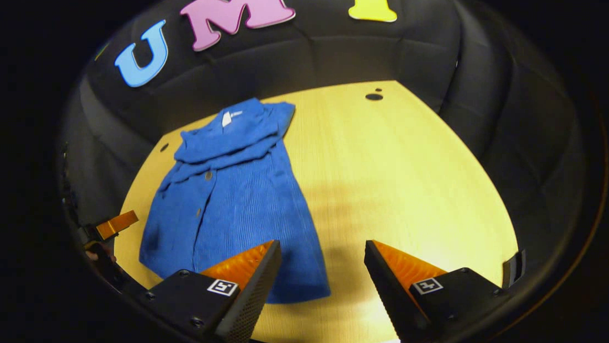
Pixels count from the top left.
- more distant of the table at column 405, row 188 / point column 317, row 164: Point column 317, row 164.
- point column 251, row 161 distance from viewpoint: 359 mm.
- point column 325, row 147 vs point column 296, row 284 farther: Point column 325, row 147.
- point column 296, row 284 distance from the table at column 405, row 188: 229 mm.
- closer: point column 461, row 144 or point column 329, row 268: Point column 329, row 268.
- point column 450, row 114 depth: 567 mm.
- distance from point column 329, row 268 to point column 251, row 161: 274 mm.
